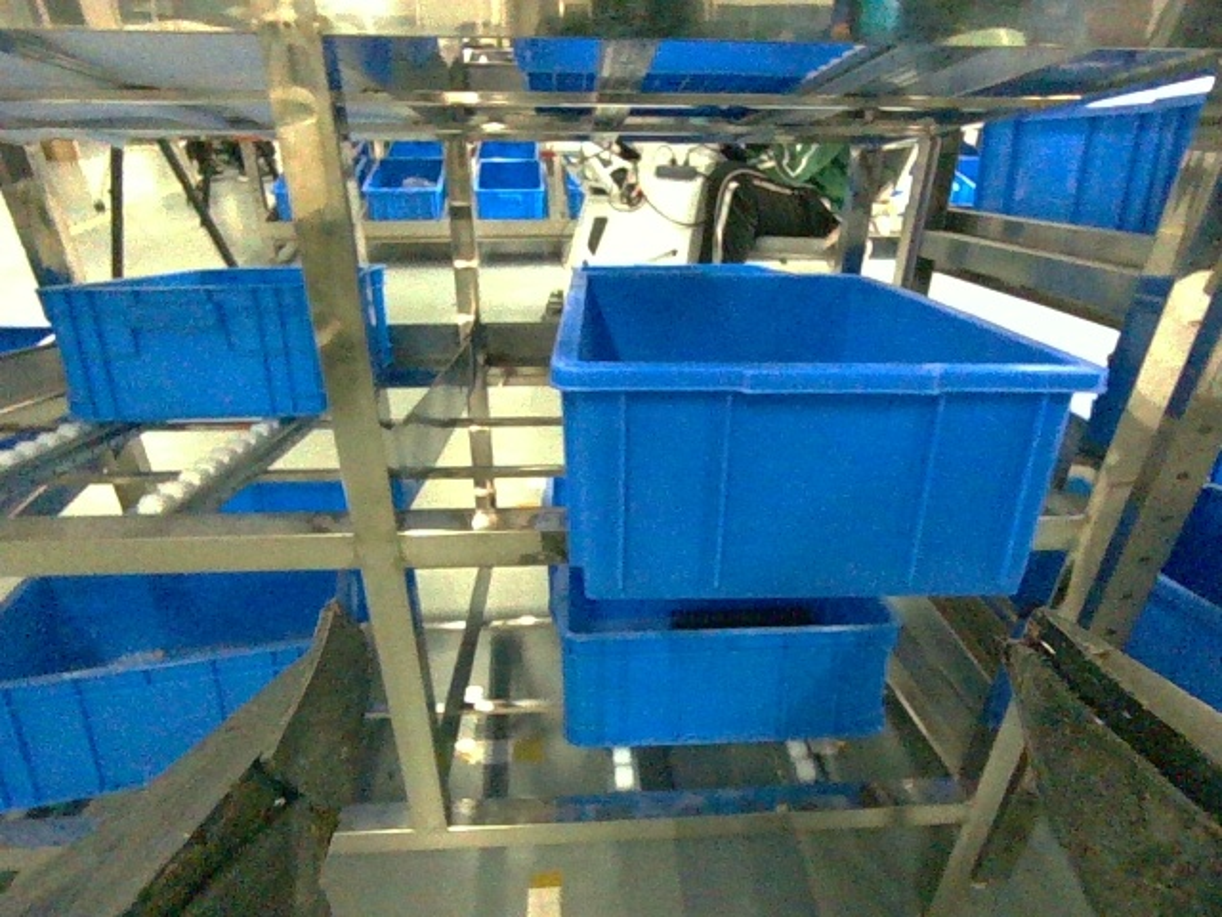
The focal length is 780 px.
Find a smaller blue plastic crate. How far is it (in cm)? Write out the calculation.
Position in the image: (659, 673)
Opposite edges: (565, 655), (882, 688)
Apparent size = √((882 - 565)² + (688 - 655)²) = 319 px
Physical size ≈ 40.8 cm
Distance = focal length · physical size / apparent size = 780 · 40.8 / 319 = 99.8 cm
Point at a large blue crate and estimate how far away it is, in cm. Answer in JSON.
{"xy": [783, 434], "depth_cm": 49.2}
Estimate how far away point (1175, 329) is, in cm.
62.6
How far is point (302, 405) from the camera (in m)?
0.96
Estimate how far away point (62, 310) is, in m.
0.89
